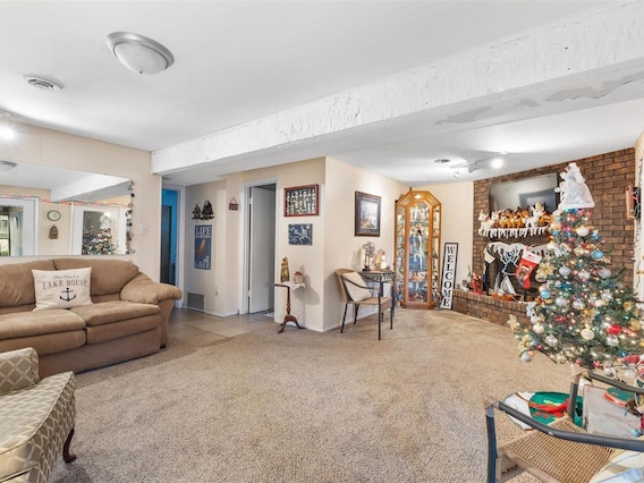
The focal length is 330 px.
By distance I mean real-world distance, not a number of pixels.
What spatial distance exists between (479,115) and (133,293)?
3834mm

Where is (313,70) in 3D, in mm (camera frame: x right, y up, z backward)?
(-56, 1172, -2256)

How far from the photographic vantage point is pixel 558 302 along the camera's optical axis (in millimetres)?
2246

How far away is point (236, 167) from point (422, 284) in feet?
12.4

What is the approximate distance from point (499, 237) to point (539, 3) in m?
4.22

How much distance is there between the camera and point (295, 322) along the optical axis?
4.48 metres

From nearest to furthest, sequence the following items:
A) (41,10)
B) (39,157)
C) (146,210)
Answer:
(41,10) < (39,157) < (146,210)

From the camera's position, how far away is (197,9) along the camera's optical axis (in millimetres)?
1677

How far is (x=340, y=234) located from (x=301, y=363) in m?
1.99

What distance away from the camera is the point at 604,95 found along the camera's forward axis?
2097mm

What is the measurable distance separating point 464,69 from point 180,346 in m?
3.76

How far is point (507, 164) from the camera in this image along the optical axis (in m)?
4.54

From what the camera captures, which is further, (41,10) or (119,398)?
(119,398)

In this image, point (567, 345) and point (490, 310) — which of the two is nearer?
point (567, 345)

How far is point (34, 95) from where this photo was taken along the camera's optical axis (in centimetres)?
273

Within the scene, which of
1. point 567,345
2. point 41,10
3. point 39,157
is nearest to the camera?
point 41,10

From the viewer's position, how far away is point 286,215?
475cm

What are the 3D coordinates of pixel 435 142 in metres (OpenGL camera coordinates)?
(1.27, 1.10, -3.62)

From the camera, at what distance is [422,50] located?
6.49 ft

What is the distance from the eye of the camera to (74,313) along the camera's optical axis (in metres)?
3.02

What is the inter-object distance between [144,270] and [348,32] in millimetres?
3866

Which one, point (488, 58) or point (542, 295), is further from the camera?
point (542, 295)

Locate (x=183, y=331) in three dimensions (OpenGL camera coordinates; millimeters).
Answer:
(-1822, -1186, -4357)
